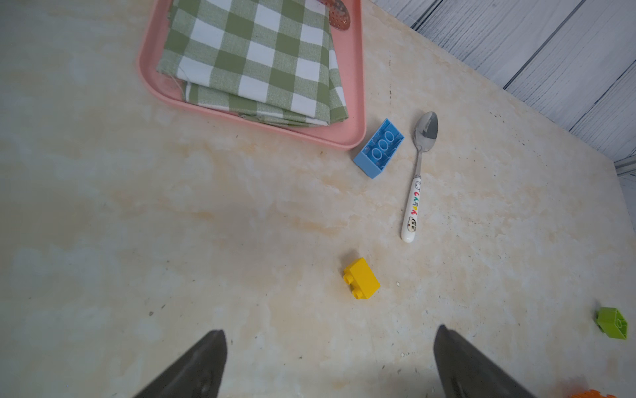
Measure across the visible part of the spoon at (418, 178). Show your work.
Physical span ≈ 17.6 cm
Edges: (409, 242), (428, 112)
Span in the image = √((428 − 409)² + (242 − 112)²) = 131 px
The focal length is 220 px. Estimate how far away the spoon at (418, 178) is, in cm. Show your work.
Distance = focal length × physical span / span in the image = 220 × 17.6 / 131 = 29.6 cm
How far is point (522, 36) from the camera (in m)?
0.399
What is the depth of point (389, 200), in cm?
26.8
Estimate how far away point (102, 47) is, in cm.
18.8
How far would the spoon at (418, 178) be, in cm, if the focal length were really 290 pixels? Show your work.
Distance = focal length × physical span / span in the image = 290 × 17.6 / 131 = 39.0 cm
